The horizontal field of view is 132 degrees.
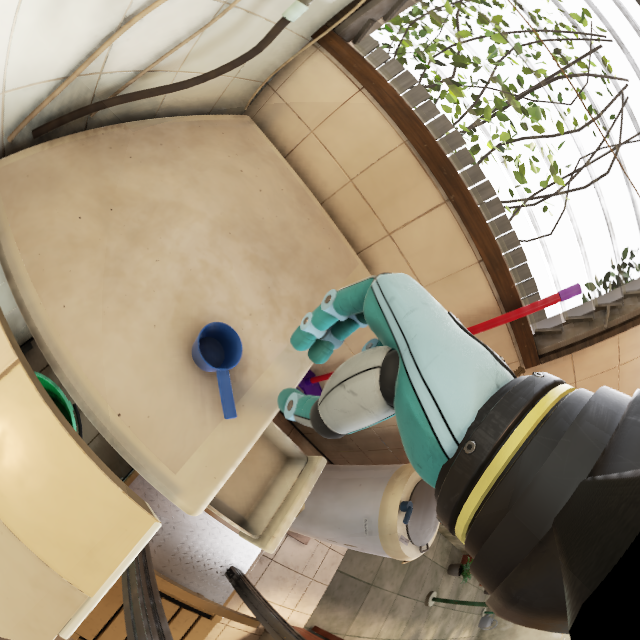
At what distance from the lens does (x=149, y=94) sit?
0.26m

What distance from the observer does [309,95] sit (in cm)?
48.0

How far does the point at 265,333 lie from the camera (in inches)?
14.75

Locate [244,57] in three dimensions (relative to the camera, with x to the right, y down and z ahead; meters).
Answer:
(-0.117, -0.407, 0.282)

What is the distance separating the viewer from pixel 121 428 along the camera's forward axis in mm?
208

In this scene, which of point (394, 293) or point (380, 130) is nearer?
point (394, 293)

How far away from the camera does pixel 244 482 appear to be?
0.38 meters

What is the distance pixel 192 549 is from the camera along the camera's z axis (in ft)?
2.00

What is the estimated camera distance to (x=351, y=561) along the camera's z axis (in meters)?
1.16

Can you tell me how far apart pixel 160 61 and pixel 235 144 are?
240mm

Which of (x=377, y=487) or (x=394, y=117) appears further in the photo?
(x=377, y=487)

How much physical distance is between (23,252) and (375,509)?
0.94m

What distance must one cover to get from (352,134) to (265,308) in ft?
1.39

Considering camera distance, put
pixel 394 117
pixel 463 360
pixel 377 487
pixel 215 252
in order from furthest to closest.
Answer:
1. pixel 377 487
2. pixel 394 117
3. pixel 215 252
4. pixel 463 360

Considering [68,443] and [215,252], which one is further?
[215,252]

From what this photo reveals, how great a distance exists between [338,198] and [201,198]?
13.26 inches

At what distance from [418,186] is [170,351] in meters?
0.54

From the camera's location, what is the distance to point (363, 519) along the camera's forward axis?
2.212 ft

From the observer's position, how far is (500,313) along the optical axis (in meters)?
0.56

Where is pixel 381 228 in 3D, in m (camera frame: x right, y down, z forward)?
(0.139, -0.208, 0.597)

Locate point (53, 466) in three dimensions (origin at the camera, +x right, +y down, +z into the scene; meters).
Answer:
(-0.170, 0.094, 0.100)

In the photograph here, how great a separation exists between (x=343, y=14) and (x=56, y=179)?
60.8cm

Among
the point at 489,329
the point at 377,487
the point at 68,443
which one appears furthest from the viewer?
the point at 377,487
